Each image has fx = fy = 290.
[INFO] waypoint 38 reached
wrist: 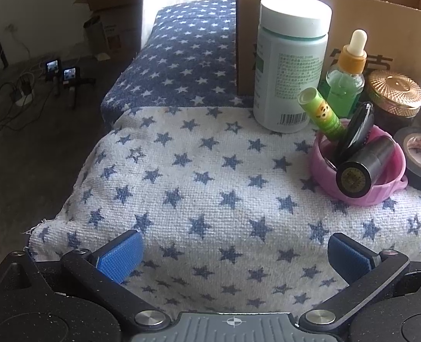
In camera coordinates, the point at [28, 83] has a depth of 135 centimeters.
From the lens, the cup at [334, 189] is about 17 centimeters away.
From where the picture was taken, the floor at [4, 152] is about 104 centimeters away.
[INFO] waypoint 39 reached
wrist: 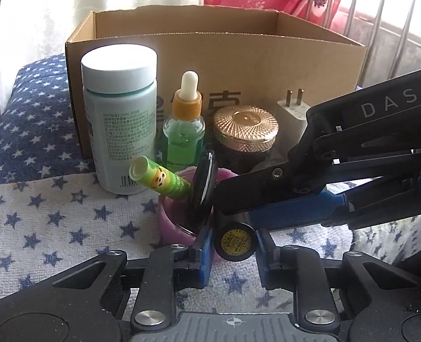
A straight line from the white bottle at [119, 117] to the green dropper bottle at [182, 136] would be 5 centimeters long.
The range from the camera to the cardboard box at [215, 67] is 25 centimeters.
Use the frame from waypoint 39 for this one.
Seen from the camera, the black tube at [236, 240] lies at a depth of 12 centimeters.
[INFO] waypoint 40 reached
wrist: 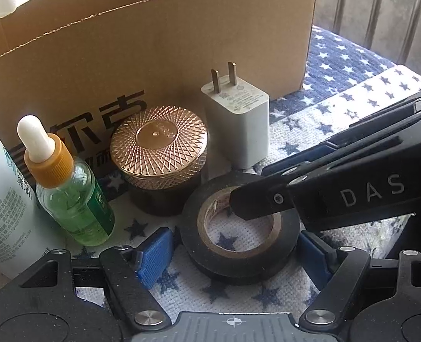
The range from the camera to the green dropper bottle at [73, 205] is 13 centimeters.
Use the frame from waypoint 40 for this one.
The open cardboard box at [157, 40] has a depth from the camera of 17 centimeters.
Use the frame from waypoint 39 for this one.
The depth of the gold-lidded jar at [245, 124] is 25 centimeters.
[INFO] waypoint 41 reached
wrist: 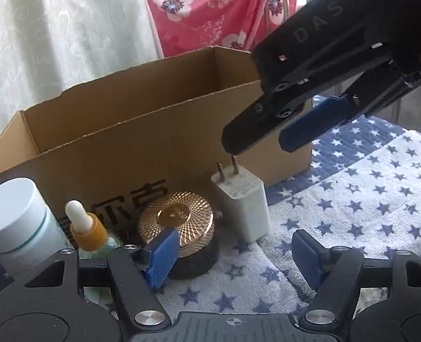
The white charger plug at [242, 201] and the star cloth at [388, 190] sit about 15 centimeters from each other.
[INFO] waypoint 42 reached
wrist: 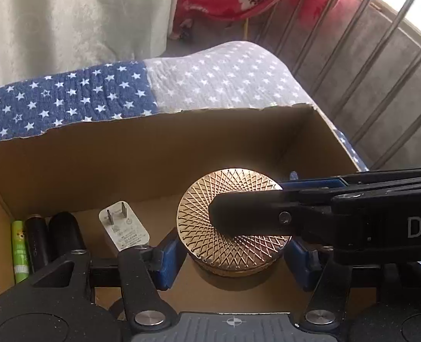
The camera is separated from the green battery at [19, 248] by 19 centimeters.
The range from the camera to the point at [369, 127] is 97 centimeters.
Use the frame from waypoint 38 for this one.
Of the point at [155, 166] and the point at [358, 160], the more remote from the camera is the point at [155, 166].
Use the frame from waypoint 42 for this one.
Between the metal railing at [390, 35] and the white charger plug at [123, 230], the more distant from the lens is the metal railing.
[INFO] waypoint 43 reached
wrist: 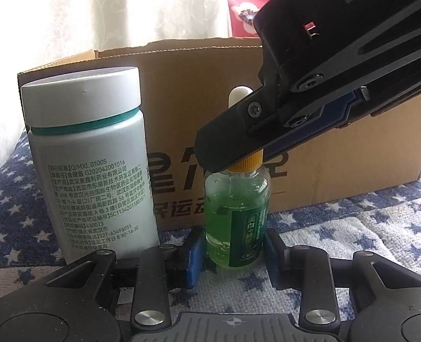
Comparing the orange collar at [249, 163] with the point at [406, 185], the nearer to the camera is the orange collar at [249, 163].
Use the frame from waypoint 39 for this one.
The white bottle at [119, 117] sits 16 centimeters from the camera.
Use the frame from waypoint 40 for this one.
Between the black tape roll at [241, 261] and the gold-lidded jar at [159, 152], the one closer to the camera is the black tape roll.
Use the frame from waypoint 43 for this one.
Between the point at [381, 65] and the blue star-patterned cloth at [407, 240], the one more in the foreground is the point at [381, 65].
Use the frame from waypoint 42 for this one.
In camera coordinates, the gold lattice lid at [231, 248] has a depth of 11 centimeters.
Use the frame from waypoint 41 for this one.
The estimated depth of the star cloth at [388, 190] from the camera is 24 centimeters.
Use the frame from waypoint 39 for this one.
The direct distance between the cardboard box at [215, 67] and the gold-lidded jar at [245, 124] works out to 6 centimeters.
